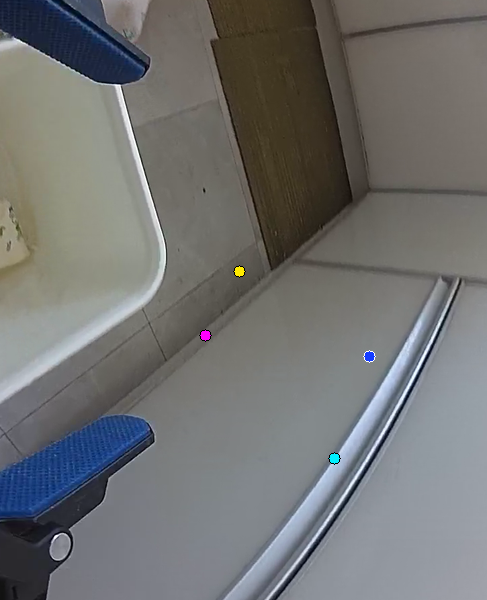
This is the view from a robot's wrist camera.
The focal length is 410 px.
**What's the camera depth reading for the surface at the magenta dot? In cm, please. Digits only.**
69

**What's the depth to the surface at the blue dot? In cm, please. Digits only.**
51

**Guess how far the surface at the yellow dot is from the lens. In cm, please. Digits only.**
81

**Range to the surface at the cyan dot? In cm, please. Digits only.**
39

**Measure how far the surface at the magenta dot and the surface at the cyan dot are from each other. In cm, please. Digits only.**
36

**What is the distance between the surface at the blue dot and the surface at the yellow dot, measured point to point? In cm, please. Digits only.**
37

